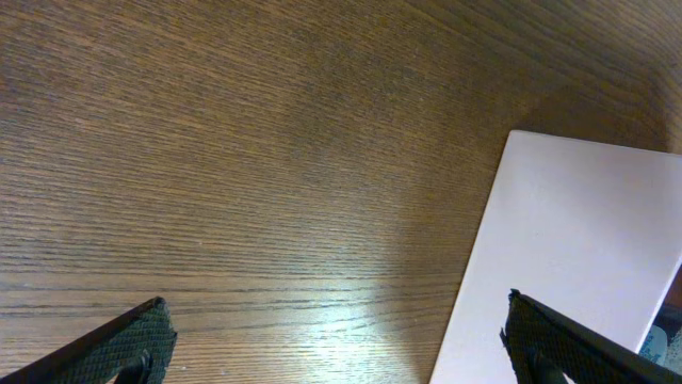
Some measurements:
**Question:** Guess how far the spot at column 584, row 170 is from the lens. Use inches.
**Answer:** Approximately 6in

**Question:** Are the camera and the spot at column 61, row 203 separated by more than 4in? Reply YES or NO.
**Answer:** YES

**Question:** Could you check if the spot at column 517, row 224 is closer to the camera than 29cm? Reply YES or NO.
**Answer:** YES

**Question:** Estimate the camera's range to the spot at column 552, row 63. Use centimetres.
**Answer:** Approximately 20cm

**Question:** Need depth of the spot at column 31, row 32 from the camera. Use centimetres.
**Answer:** Approximately 11cm

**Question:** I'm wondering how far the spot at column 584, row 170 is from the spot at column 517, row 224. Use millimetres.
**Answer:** Approximately 44mm

